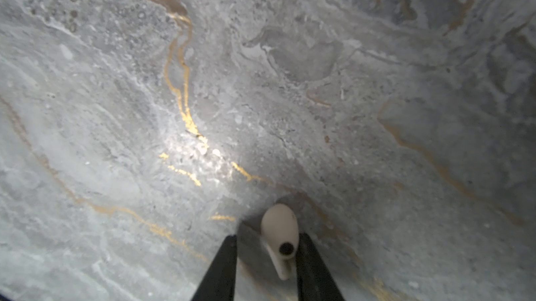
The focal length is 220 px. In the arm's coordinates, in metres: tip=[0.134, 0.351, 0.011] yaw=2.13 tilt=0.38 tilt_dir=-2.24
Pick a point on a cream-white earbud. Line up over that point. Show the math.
Cream-white earbud: pixel (278, 225)
Where the gripper would land: (264, 246)
Gap right in the picture ≈ 0.006 m
Gap up in the picture ≈ 0.011 m
Picture right, in the arm's axes = (cos(yaw), sin(yaw)) = (cos(2.13), sin(2.13)) = (-0.531, 0.848)
Picture up, in the arm's axes = (-sin(yaw), cos(yaw)) = (-0.848, -0.531)
Move = gap right × picture right + gap up × picture up = 0.006 × (-0.531, 0.848) + 0.011 × (-0.848, -0.531) = (-0.013, -0.001) m
New position = tip + move = (0.134, 0.351) + (-0.013, -0.001) = (0.121, 0.350) m
Distance to move = √((-0.013)² + (-0.001)²) = 0.013 m
Lined up before the move (within 0.02 m)? 0.013 < 0.02, so yes
